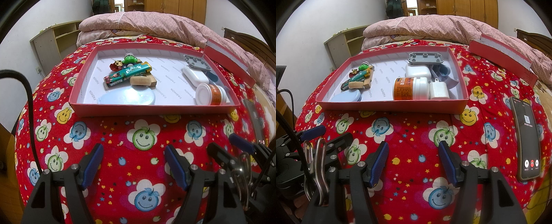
Operator: How far apart, point to point, are pixel (354,34) and pixel (486,185) in cm? Roughly is fine.
Robot: 183
Operator: How much extra depth does pixel (418,69) have over pixel (453,158) in cm? Roughly is fine.
Robot: 9
Operator: Guess how far pixel (389,41) is from the lens. Use cm. Roughly is fine.
Robot: 60
Operator: Depth estimate for pixel (354,34), please. Use cm. Roughly is fine.
Robot: 103
Operator: what depth is pixel (486,185) at
Use cm. Roughly is fine.
Robot: 5
Operator: distance from camera to pixel (448,153) in cm? Roughly is fine.
Robot: 9
Operator: Give the depth of pixel (440,188) relative to the camera. Use cm. Roughly is fine.
Robot: 9
